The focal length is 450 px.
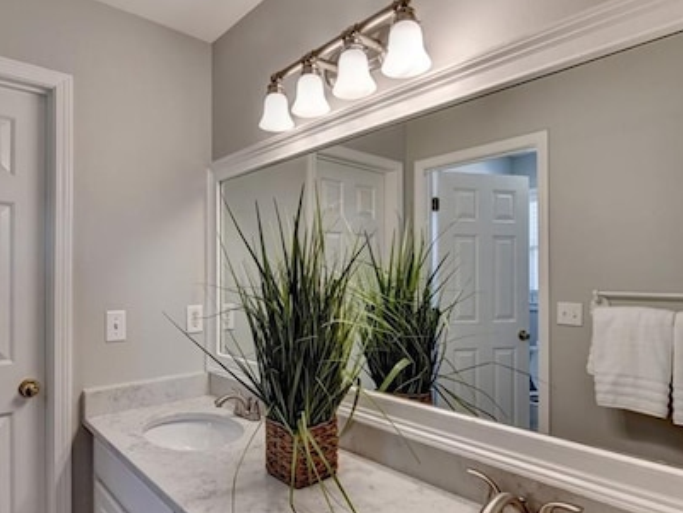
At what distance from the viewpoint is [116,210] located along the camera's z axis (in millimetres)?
1679

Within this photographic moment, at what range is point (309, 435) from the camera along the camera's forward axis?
1016 millimetres

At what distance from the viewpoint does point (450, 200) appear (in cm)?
120

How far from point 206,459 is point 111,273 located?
0.83m

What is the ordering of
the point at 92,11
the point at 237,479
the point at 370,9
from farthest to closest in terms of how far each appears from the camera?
the point at 92,11 → the point at 370,9 → the point at 237,479

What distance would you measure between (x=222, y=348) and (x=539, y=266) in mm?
1323

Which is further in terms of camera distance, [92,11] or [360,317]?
[92,11]

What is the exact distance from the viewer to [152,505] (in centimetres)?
113

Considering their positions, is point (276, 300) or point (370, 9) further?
point (370, 9)

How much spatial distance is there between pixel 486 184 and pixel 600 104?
28cm

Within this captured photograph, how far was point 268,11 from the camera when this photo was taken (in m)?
1.69

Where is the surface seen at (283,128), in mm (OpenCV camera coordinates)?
(-202, -426, 1544)

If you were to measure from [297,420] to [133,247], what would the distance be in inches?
41.7

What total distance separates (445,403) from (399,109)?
78 cm

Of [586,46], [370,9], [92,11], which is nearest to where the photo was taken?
[586,46]

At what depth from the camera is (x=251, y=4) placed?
1.74 meters

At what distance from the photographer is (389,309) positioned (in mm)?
1235

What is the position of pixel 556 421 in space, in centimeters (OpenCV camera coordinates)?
(44, 35, 96)

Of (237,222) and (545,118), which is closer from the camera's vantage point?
(545,118)

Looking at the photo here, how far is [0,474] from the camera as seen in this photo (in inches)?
56.3

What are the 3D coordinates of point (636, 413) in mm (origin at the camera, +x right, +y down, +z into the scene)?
(549, 297, 874)

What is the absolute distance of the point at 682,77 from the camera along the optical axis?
0.84m

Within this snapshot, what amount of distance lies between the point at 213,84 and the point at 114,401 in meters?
1.36
